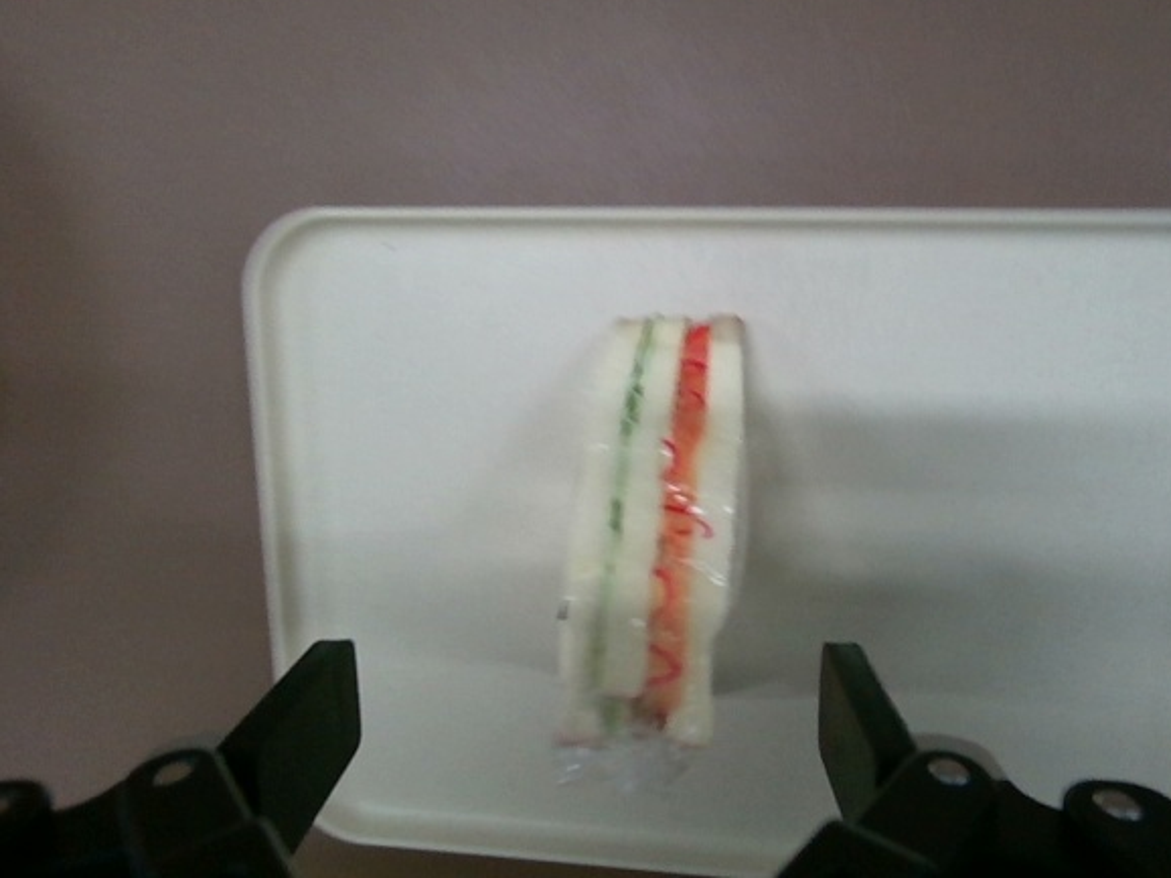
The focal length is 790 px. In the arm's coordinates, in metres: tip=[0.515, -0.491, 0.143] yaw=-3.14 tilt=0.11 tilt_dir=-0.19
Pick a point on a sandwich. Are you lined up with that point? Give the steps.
Sandwich: pixel (661, 526)
Spot straight below the gripper: (638, 545)
Gap right in the picture: about 0.006 m
Gap up in the picture: about 0.004 m
Picture right, in the arm's axes = (cos(yaw), sin(yaw)) = (cos(-3.14), sin(-3.14)) = (-1.000, -0.002)
Picture up, in the arm's axes = (-sin(yaw), cos(yaw)) = (0.002, -1.000)
Move = gap right * picture right + gap up * picture up = 0.006 * (-1.000, -0.002) + 0.004 * (0.002, -1.000) = (-0.006, -0.004) m
New position = tip + move = (0.515, -0.491) + (-0.006, -0.004) = (0.509, -0.495) m
Distance to move = sqrt((-0.006)^2 + (-0.004)^2) = 0.007 m
Lined up (within 0.02 m)? 0.007 < 0.02, so yes
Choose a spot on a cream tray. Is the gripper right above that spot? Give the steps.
Cream tray: pixel (1016, 514)
Spot straight below the gripper: (638, 545)
Gap right in the picture: about 0.131 m
Gap up in the picture: about -0.009 m, after correcting for the viewing angle (in raw pixels, the point is above the landing spot)
Picture right, in the arm's axes = (cos(yaw), sin(yaw)) = (cos(-3.14), sin(-3.14)) = (-1.000, -0.002)
Picture up, in the arm's axes = (-sin(yaw), cos(yaw)) = (0.002, -1.000)
Move = gap right * picture right + gap up * picture up = 0.131 * (-1.000, -0.002) + (-0.009) * (0.002, -1.000) = (-0.131, 0.009) m
New position = tip + move = (0.515, -0.491) + (-0.131, 0.009) = (0.384, -0.482) m
Distance to move = sqrt((-0.131)^2 + 0.009^2) = 0.131 m
Lined up (within 0.02 m)? 0.131 >= 0.02, so no
